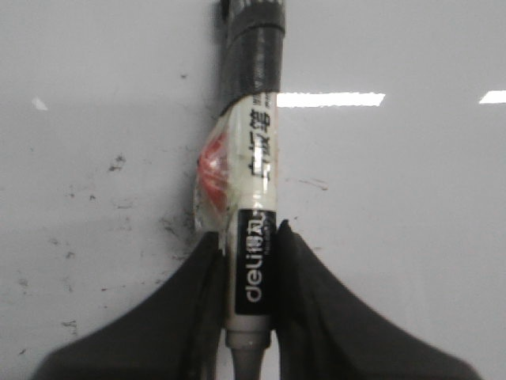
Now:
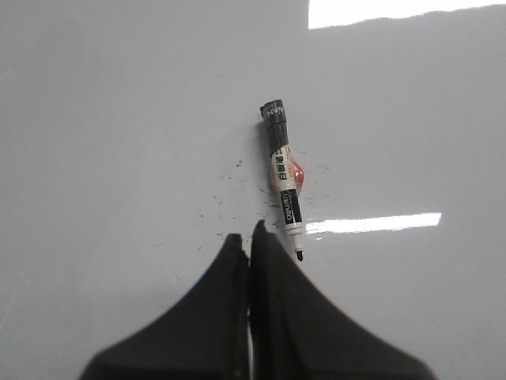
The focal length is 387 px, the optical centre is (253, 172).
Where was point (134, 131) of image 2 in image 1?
out of view
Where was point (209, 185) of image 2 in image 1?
[39, 213]
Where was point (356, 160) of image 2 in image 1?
[387, 176]
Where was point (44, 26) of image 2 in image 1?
out of view
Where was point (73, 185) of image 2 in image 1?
out of view
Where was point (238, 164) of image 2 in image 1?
[114, 165]
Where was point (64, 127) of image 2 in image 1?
out of view
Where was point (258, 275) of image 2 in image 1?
on the gripper
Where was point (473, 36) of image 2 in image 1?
out of view
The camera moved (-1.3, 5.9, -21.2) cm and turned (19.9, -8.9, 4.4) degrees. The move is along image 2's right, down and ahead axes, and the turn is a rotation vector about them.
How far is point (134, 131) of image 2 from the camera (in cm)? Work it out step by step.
Match in image 1: out of view, so can't triangulate
Depth ≈ 36.9 cm
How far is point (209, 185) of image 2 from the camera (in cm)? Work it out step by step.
Match in image 1: (39, 213)
Lens distortion: small
Without the rotation = (39, 213) rotated by (-19.9, 8.9, -4.4) degrees = (103, 367)
Disparity in y = 367 - 185 = 182 px
Pixels from centre = 367 - 172 = 195 px
Depth = (focal length · move down - pixels from centre · move ahead) / disparity = (387 · 5.9 - 195 · (-21.2)) / 182 = (2283.3 - (-4134)) / 182 = 6417.3 / 182 = 35.3 cm
